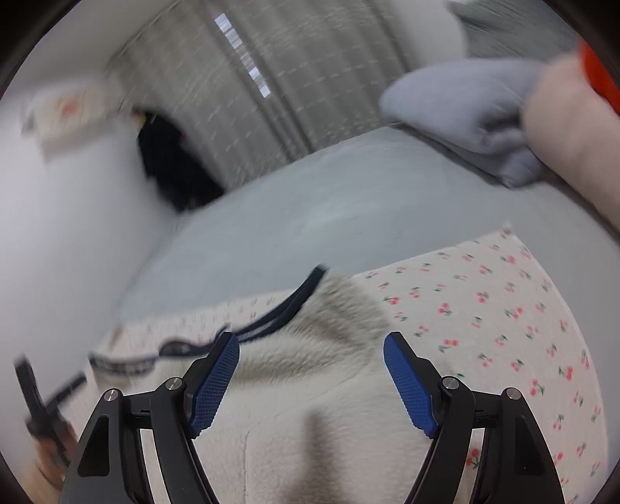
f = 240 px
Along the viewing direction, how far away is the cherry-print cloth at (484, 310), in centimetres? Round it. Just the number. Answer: 20
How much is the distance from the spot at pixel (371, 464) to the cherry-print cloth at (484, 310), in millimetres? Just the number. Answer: 180
